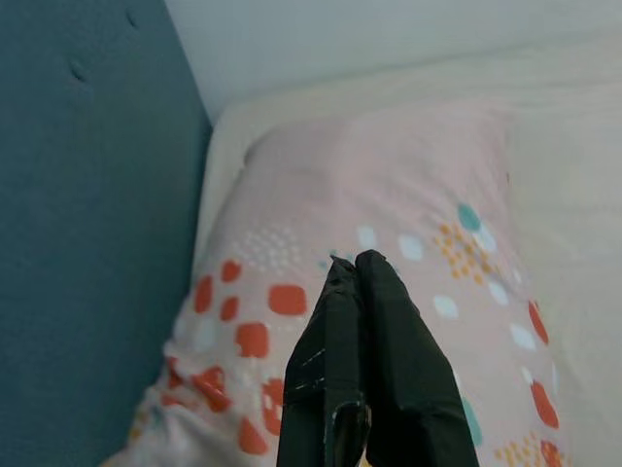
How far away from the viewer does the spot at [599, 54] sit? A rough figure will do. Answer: 84 centimeters.
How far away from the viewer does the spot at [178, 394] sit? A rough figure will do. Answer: 29 centimeters.
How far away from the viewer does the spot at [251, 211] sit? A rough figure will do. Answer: 40 centimeters.
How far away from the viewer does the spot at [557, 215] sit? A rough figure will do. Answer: 54 centimeters.
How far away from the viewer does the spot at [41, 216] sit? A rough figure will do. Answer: 31 centimeters.
